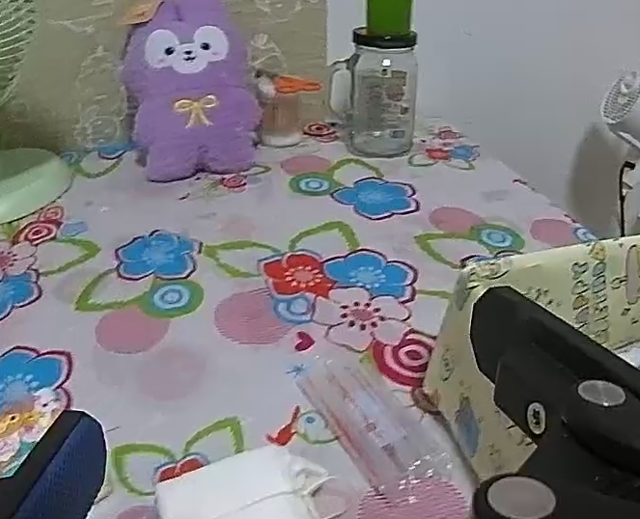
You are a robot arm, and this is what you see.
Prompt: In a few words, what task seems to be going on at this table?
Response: Possibly picking up tabletop items

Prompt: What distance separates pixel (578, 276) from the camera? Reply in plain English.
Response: The depth is 31.1 cm.

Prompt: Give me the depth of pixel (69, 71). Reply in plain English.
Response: Approximately 65.7 cm.

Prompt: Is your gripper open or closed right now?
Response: Wide open

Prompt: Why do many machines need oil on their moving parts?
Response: Oil reduces friction and wear between the parts as they move.

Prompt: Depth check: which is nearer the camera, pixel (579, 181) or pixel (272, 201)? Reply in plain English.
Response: It looks like pixel (272, 201) is nearer.

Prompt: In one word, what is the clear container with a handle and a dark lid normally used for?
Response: Drinking

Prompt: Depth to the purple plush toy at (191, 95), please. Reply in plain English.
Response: 59.5 cm or so.

